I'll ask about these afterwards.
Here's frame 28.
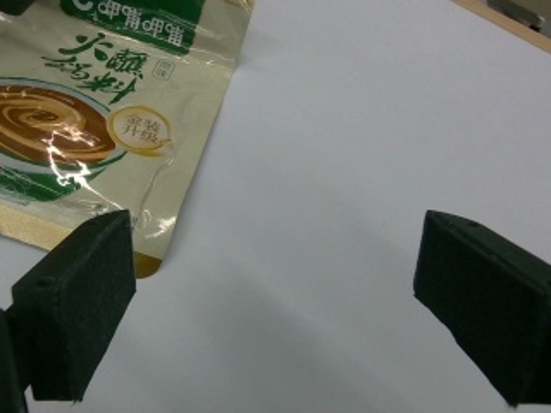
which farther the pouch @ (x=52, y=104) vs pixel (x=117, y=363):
The pouch @ (x=52, y=104)
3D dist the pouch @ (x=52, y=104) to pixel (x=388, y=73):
20.2 cm
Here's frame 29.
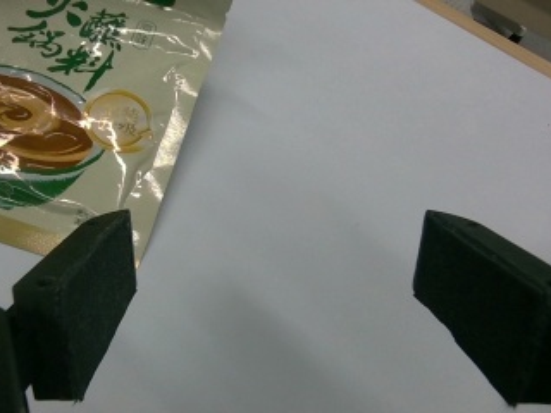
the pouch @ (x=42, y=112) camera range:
14.9 cm
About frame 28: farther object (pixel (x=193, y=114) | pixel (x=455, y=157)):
Pixel (x=455, y=157)
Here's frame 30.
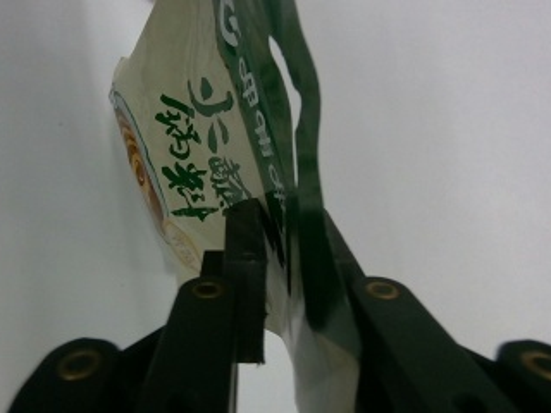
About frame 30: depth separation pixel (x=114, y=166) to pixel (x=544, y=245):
8.4 cm
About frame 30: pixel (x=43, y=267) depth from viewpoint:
19.3 cm
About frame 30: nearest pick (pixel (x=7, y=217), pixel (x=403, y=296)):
Pixel (x=403, y=296)
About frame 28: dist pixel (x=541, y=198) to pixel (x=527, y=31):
26.1 cm
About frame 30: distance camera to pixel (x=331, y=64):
25.1 cm
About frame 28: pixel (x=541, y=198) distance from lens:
21.9 cm
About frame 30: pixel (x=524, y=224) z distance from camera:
28.7 cm
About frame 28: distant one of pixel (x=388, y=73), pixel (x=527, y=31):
Pixel (x=527, y=31)
